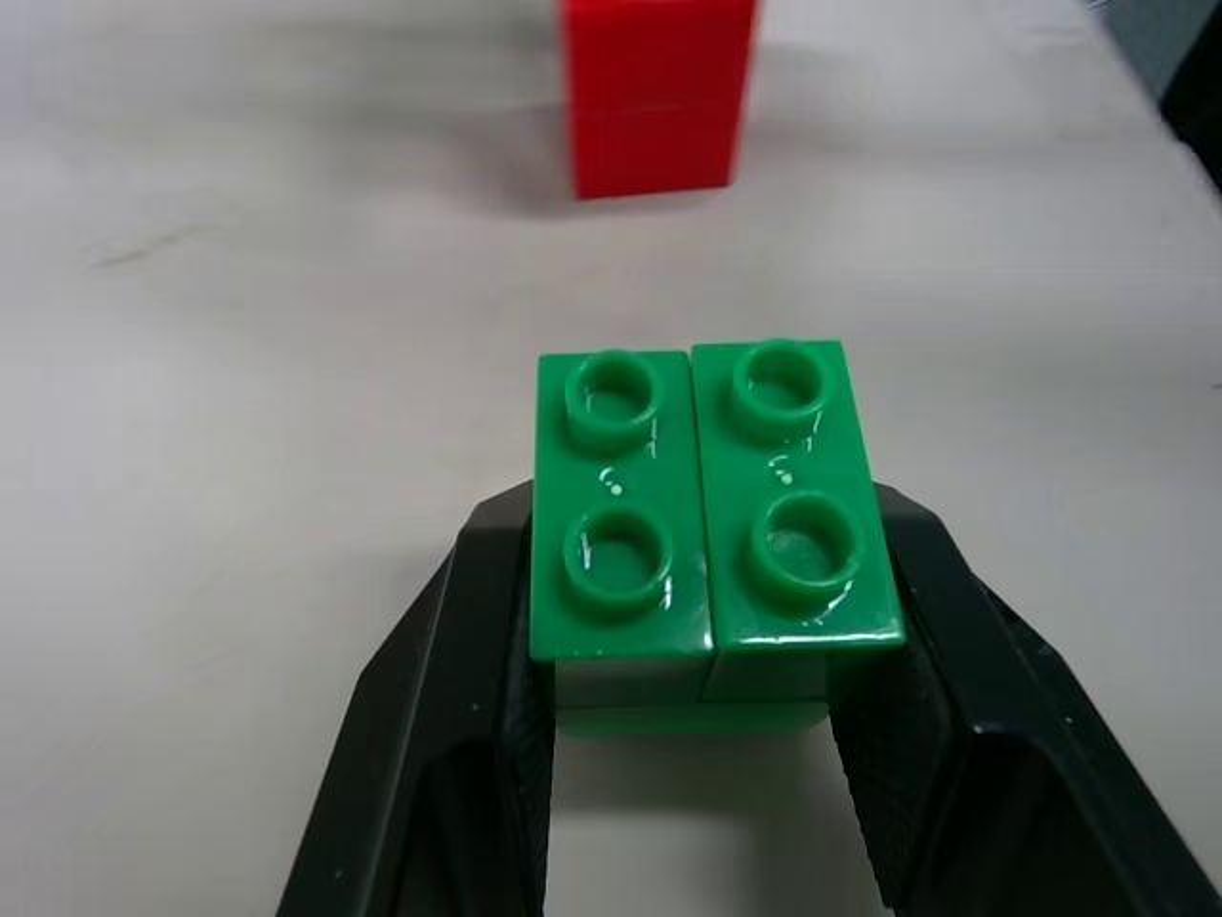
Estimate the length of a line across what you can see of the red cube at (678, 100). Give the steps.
Real size ≈ 3.1 cm
Opposite edges: (566, 100), (745, 100)
Size in pixels = 745 − 566 = 179 px
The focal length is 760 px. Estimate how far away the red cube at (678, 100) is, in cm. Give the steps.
Distance = focal length × real size ÷ size in pixels = 760 × 3.1 ÷ 179 = 13.2 cm
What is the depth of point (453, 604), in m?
0.070
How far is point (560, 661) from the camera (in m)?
0.066
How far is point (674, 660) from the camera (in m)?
0.066
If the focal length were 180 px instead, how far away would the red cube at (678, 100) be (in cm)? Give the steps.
Distance = focal length × real size ÷ size in pixels = 180 × 3.1 ÷ 179 = 3.1 cm
